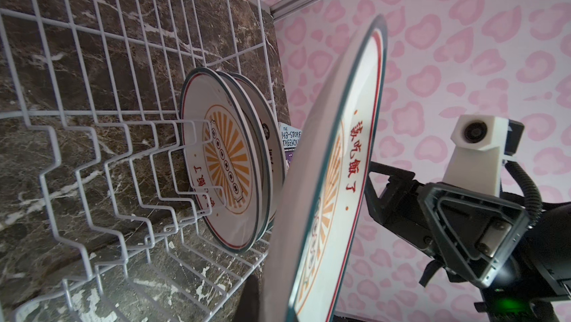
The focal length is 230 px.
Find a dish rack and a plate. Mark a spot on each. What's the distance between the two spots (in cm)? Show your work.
Dish rack: pixel (134, 281), depth: about 27.3 cm
Plate: pixel (223, 171), depth: about 28.2 cm
Difference across the image: about 16.3 cm
Depth difference = 28.2 - 27.3 = 0.9 cm
Distance = sqrt(difference across the image^2 + depth difference^2) = sqrt(16.3^2 + 0.9^2) = 16.3 cm
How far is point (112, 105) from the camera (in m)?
0.268
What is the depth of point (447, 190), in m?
0.171
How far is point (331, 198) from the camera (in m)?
0.187
